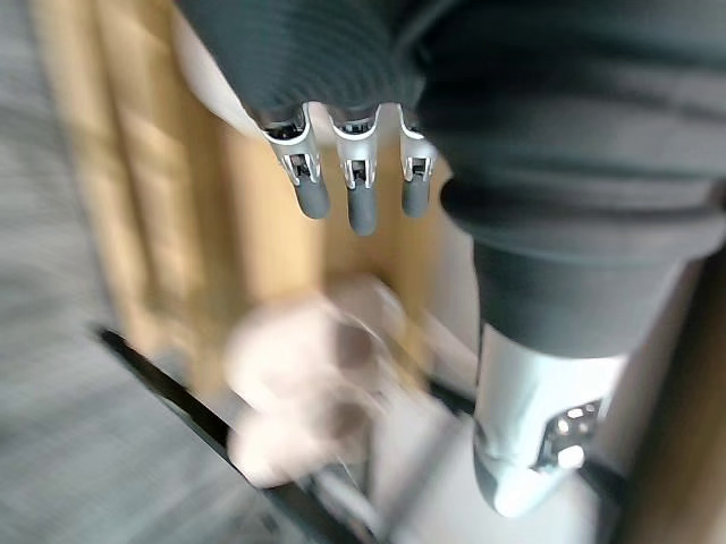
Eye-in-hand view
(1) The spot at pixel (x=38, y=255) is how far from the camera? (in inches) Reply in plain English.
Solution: In camera coordinates, the spot at pixel (x=38, y=255) has a depth of 20 in.
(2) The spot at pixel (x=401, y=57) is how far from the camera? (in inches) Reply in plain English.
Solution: In camera coordinates, the spot at pixel (x=401, y=57) has a depth of 2 in.
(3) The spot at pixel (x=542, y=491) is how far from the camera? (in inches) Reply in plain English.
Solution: In camera coordinates, the spot at pixel (x=542, y=491) has a depth of 3 in.
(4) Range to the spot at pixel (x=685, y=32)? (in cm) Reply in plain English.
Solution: Measured from the camera, the spot at pixel (x=685, y=32) is 3 cm away.
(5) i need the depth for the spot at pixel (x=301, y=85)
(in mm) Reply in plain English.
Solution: In camera coordinates, the spot at pixel (x=301, y=85) has a depth of 64 mm.
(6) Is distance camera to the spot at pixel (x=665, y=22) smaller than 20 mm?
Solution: no
